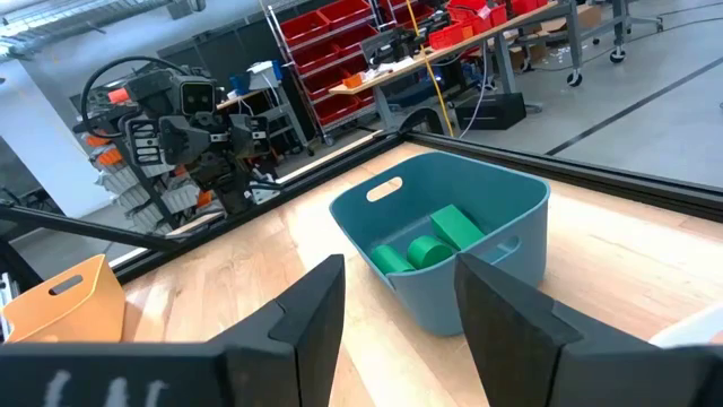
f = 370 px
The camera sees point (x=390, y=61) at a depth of 2.72 metres.
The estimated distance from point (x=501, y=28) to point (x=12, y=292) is 2.91 metres.
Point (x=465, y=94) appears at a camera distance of 3.66 metres.
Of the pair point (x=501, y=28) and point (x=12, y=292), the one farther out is point (x=501, y=28).
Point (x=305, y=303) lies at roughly 0.07 metres from the camera.
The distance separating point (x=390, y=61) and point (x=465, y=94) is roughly 1.26 metres.
